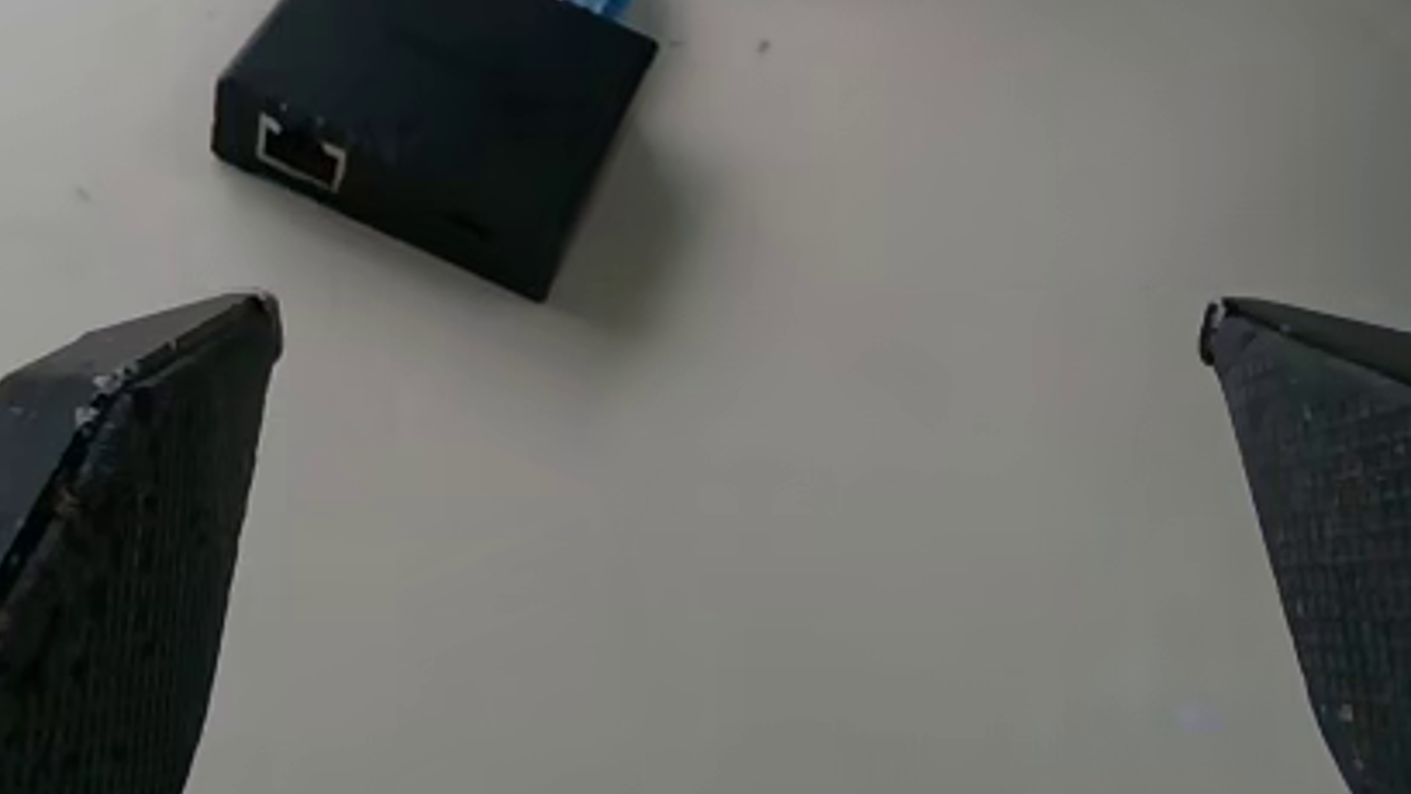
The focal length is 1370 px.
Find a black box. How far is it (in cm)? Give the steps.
Position in the image: (415, 88)
Endpoints: (265, 22), (599, 172)
Size in pixels = sqrt((599 - 265)^2 + (172 - 22)^2) = 366 px
Actual size ≈ 5.4 cm
Depth = focal length * actual size / size in pixels = 1370 * 5.4 / 366 = 20.2 cm
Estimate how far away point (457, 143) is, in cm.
20.1
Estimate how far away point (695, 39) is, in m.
0.24
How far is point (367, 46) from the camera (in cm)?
20.5
